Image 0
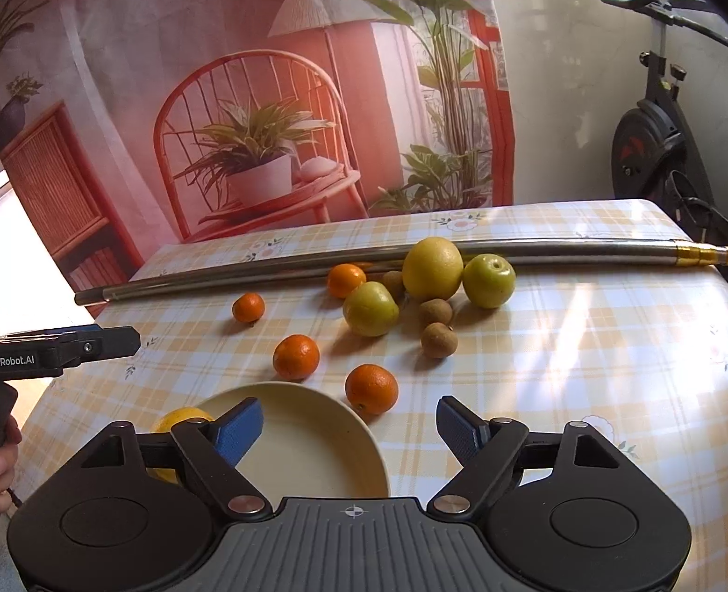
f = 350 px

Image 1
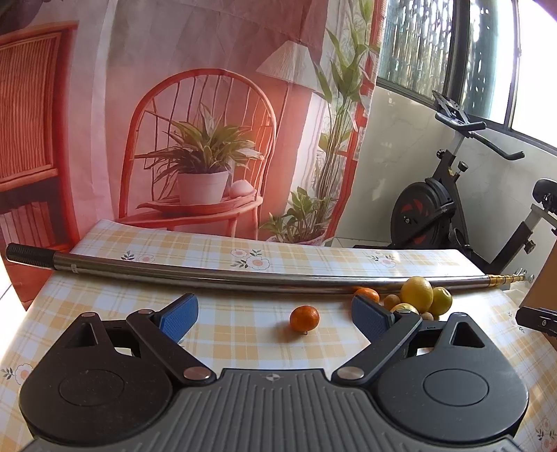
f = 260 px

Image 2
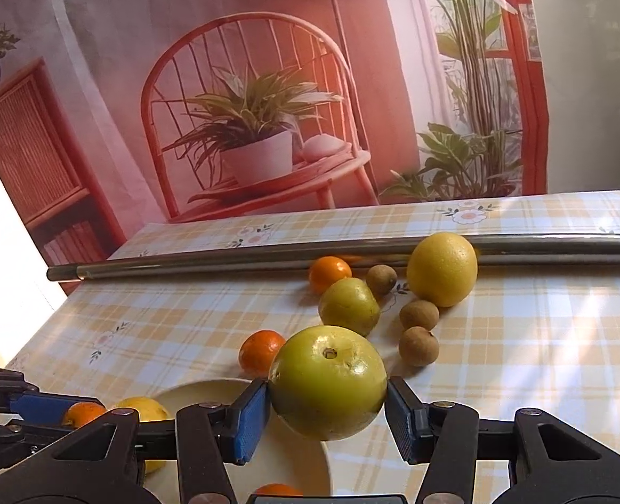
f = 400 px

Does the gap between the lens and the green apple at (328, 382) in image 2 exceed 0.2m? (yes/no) no
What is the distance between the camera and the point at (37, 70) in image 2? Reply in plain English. The point at (37, 70) in image 2 sits about 0.555m away.
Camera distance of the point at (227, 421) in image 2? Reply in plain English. Somewhere near 0.102m.
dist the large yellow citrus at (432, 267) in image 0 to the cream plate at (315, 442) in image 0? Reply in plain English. Straight line: 0.169m.
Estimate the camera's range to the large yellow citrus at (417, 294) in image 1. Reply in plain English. 0.334m from the camera.
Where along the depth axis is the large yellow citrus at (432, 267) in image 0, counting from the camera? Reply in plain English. It's about 0.291m away.
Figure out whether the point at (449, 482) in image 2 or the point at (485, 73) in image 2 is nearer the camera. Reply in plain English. The point at (449, 482) in image 2, it seems.
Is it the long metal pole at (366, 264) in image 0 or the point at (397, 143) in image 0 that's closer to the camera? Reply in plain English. The nearer one is the long metal pole at (366, 264) in image 0.
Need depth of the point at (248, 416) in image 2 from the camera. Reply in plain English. 0.111m, roughly.
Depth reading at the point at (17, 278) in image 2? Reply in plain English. Its depth is about 1.069m.
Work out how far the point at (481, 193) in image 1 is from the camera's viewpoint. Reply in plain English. It's 1.060m away.
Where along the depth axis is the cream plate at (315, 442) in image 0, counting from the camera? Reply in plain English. I'd say 0.227m.
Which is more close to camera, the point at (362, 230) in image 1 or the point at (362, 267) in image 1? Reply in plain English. That would be the point at (362, 267) in image 1.
